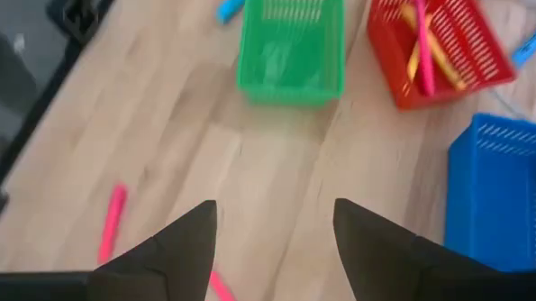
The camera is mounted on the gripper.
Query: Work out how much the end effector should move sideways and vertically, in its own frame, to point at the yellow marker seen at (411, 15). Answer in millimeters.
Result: Go 193 mm to the right and 100 mm up.
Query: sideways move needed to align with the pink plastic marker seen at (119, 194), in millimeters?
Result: Should be 157 mm to the left.
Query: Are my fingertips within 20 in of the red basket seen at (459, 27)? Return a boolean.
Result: True
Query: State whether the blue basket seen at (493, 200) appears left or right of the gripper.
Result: Right, I think.
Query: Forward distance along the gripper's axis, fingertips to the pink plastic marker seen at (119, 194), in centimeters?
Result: Roughly 19.8 cm.
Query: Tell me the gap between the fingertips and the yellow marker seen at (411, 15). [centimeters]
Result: It measures 37.9 cm.
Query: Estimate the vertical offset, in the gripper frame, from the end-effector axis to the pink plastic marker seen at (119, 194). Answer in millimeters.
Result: You'd move 94 mm down.
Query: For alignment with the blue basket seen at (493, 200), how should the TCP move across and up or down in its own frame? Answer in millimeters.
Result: To line the gripper up with the blue basket seen at (493, 200) in its own frame, it should move 262 mm to the right and 98 mm down.
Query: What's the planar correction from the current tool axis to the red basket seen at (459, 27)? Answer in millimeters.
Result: To line the gripper up with the red basket seen at (459, 27) in its own frame, it should move 245 mm to the right and 85 mm up.
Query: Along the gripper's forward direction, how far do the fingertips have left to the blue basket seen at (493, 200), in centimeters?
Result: Roughly 19.2 cm ahead of the tips.
